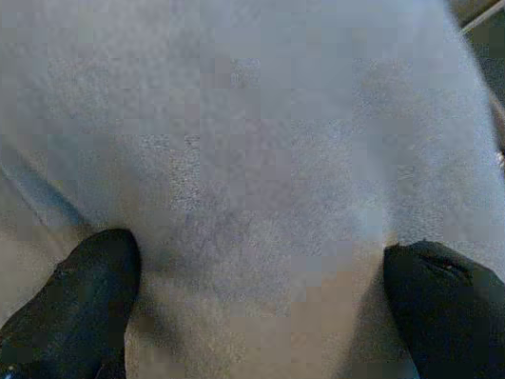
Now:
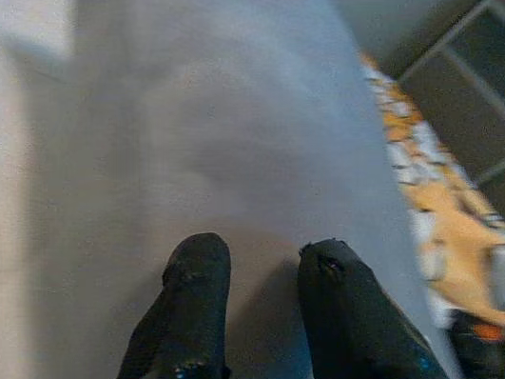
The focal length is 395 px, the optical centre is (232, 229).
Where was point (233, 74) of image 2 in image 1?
out of view
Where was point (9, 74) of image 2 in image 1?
out of view
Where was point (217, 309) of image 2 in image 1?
on the gripper
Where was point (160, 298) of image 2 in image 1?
on the gripper
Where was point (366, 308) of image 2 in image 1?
on the gripper
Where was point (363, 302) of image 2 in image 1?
on the gripper
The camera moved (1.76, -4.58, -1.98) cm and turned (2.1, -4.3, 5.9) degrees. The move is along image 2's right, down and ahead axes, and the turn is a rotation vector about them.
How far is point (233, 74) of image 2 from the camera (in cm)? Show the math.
In image 1: out of view, so can't triangulate
Depth by eye ≈ 14.2 cm
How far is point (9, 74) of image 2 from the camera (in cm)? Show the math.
In image 1: out of view, so can't triangulate
Depth by eye ≈ 27.8 cm
